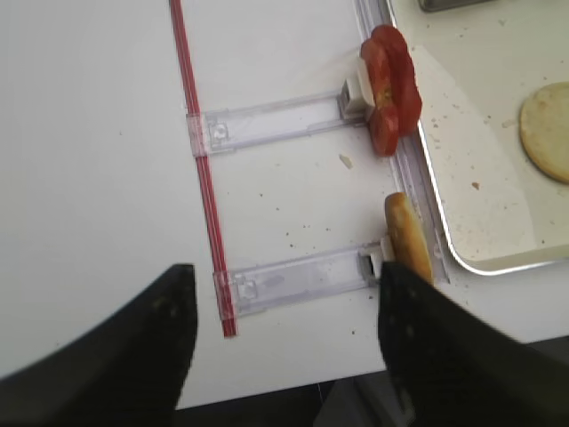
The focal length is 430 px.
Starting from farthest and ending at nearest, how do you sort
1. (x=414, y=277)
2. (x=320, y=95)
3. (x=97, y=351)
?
(x=320, y=95) → (x=414, y=277) → (x=97, y=351)

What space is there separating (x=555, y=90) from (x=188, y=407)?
1.304 ft

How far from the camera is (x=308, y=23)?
395 millimetres

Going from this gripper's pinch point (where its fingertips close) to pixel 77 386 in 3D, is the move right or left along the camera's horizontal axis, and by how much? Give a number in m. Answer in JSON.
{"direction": "left", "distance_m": 0.031}

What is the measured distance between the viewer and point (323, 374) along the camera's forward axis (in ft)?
1.152

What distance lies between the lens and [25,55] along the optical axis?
397 mm

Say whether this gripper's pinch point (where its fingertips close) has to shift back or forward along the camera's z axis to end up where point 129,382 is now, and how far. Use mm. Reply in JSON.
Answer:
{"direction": "back", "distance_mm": 47}

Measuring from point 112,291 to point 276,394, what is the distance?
159mm

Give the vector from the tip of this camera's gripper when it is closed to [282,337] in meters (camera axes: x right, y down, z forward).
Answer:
(-0.004, 0.090, 0.235)

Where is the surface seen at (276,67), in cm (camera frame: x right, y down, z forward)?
(-0.8, -11.3, 39.0)

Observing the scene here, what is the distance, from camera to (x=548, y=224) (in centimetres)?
36.3

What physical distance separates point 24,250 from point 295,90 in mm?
269

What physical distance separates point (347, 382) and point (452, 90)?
10.71 inches

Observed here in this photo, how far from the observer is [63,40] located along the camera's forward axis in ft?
1.307

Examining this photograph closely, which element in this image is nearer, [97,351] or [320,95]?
[97,351]

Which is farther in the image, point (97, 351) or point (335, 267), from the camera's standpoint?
point (335, 267)

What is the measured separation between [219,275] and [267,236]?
51 mm

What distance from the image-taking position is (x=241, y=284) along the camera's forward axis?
36.2cm

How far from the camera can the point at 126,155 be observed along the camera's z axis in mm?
382

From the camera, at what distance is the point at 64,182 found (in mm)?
379

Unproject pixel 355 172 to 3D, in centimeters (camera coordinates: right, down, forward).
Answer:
(6.0, -1.8, 37.5)

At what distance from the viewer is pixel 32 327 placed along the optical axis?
362mm

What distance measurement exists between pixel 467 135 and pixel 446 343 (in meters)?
0.333

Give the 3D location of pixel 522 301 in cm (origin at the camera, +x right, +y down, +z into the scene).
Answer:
(19.2, 8.8, 35.7)

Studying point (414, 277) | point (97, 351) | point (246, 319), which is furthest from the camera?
point (246, 319)

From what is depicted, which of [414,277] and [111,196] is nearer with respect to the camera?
[414,277]

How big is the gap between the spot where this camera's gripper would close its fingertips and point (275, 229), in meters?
0.249
